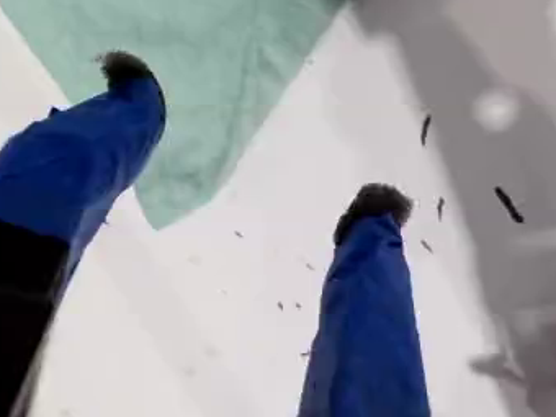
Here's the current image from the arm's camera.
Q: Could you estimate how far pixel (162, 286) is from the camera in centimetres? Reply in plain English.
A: Pixel (162, 286) sits about 37.3cm away.
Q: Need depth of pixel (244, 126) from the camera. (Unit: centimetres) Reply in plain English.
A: The depth is 31.8cm.
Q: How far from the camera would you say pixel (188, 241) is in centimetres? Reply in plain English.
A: It's roughly 35.5cm from the lens.
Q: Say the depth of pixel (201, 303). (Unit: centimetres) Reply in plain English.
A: 36.7cm or so.
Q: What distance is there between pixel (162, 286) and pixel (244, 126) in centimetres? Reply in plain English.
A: About 9.7cm.
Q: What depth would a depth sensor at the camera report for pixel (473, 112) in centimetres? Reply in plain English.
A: Looks like 27.5cm.
